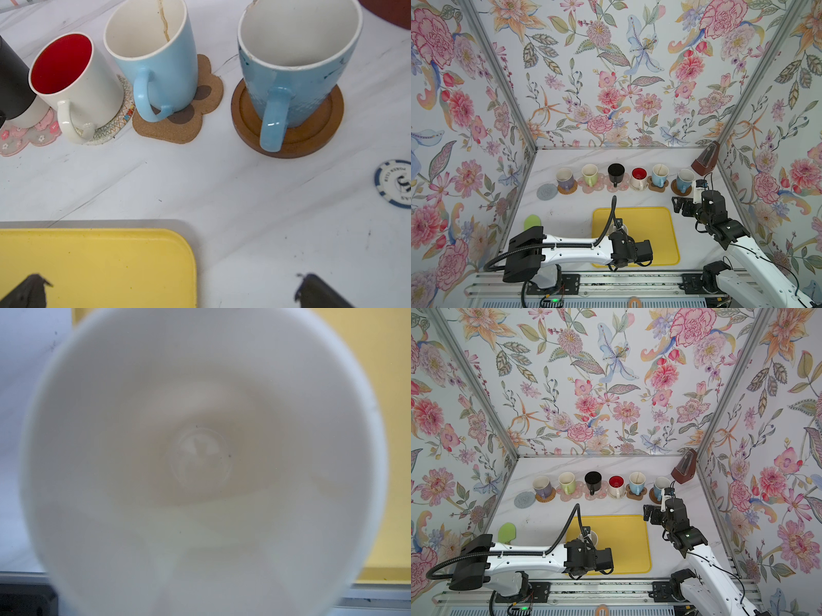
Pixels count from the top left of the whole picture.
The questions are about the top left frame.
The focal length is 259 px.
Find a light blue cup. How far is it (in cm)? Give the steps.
Pixel: (297, 83)
Opposite edges: (239, 22), (332, 88)
Size in pixels = √((332 - 239)² + (88 - 22)²) = 114 px
True size ≈ 8.4 cm
Distance = focal length · true size / size in pixels = 259 · 8.4 / 114 = 19.1 cm
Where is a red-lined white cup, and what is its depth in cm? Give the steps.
Pixel: (84, 87)
Opposite edges: (49, 106), (107, 64)
Size in pixels = √((107 - 49)² + (106 - 64)²) = 72 px
True size ≈ 7.7 cm
Distance = focal length · true size / size in pixels = 259 · 7.7 / 72 = 27.7 cm
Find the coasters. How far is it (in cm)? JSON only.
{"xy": [309, 135], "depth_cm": 25.3}
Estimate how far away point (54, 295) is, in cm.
26.9
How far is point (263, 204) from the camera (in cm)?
24.9
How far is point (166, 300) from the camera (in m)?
0.236
